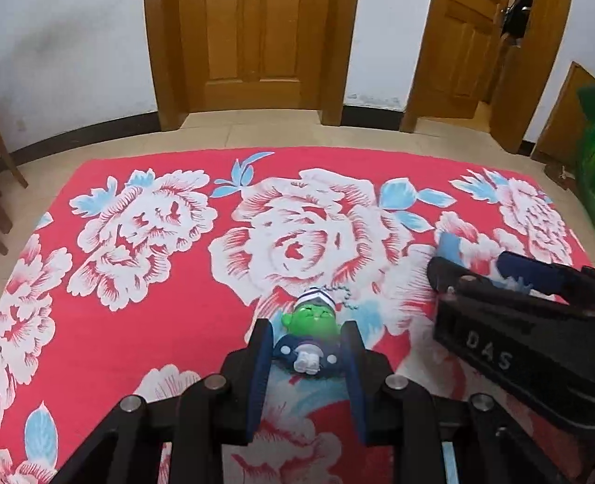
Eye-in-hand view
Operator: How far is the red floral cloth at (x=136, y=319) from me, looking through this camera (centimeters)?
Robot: approx. 13.7 centimeters
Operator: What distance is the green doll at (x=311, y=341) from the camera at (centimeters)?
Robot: approx. 11.6 centimeters
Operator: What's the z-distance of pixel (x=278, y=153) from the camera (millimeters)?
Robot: approx. 246 millimeters
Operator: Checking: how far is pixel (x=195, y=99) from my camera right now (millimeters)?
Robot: approx. 1458 millimeters
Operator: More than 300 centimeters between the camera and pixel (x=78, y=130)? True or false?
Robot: false
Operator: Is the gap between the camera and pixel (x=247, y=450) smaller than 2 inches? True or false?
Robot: false
